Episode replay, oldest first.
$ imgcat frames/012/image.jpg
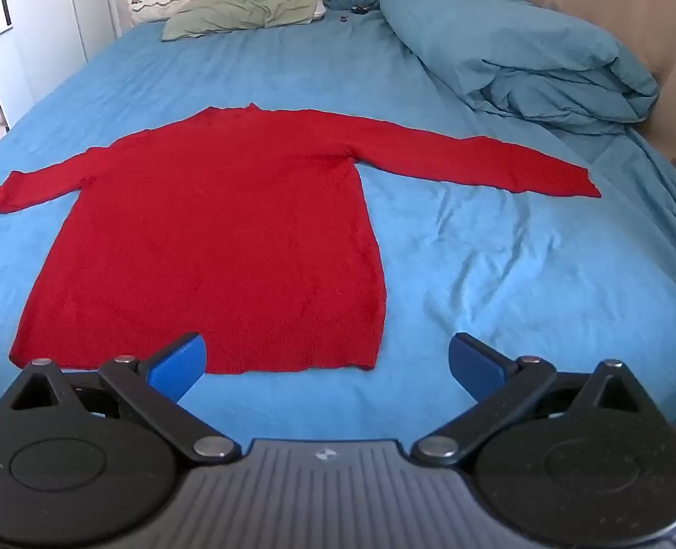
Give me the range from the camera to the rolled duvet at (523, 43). 0.530m
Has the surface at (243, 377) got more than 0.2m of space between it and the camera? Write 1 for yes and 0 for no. 1
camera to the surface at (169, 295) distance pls 0.371m
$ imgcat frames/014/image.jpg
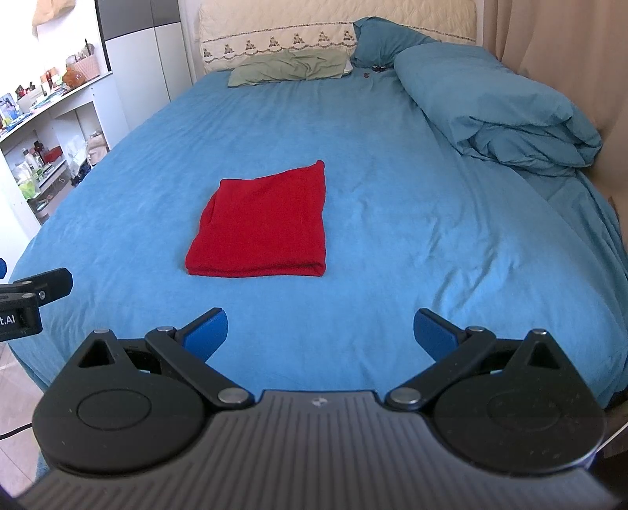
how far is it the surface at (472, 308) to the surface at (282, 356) 0.271m
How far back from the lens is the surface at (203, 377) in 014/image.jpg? 0.065m
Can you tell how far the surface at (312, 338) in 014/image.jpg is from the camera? 0.366m
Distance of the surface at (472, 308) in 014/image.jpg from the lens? 0.373m
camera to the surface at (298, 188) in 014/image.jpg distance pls 0.588m
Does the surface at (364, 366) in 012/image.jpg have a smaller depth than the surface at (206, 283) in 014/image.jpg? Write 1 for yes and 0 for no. 1
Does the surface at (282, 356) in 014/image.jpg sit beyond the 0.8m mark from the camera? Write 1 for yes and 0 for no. 0
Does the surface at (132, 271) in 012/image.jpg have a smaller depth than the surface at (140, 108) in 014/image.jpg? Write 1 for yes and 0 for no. 1
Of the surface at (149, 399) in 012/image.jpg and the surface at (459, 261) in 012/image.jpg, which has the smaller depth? The surface at (149, 399) in 012/image.jpg
